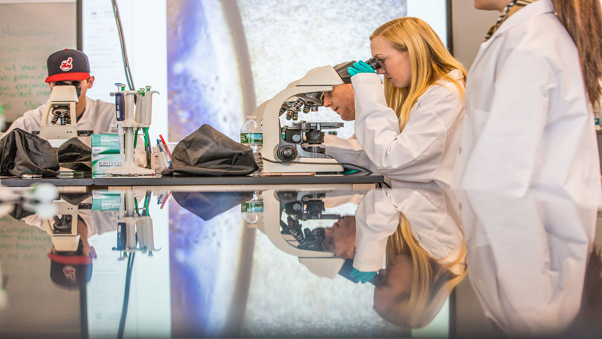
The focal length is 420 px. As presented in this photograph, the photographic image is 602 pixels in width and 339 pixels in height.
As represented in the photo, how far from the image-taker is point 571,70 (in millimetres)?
893

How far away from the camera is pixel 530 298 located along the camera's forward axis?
30 cm

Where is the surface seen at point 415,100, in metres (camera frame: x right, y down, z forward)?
(0.50, -0.30, 1.84)

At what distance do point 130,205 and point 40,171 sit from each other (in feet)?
3.46

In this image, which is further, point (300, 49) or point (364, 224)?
point (300, 49)

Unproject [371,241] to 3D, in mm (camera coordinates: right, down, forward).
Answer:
(87, 89, 521)

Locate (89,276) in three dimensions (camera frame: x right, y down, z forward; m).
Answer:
(-0.19, 0.10, 0.38)

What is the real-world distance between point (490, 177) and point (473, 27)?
3290 mm

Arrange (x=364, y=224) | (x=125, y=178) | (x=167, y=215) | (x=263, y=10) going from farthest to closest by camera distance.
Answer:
(x=263, y=10) > (x=125, y=178) > (x=167, y=215) > (x=364, y=224)

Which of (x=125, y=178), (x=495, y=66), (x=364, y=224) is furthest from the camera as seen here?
(x=125, y=178)

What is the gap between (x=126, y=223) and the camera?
2.28 feet

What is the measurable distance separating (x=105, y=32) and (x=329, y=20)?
1982 mm

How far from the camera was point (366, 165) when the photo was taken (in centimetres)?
217

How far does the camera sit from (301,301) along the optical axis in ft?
1.03

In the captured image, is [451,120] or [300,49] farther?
[300,49]

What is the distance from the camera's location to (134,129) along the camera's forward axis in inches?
69.8

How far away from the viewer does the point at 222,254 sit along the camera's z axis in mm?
482

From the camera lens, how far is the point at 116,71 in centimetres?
371

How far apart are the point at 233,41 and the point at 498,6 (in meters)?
2.86

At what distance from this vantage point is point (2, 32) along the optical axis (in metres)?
3.71

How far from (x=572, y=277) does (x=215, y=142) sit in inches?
58.3

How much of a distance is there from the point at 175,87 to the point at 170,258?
3437mm

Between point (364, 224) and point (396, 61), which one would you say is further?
point (396, 61)
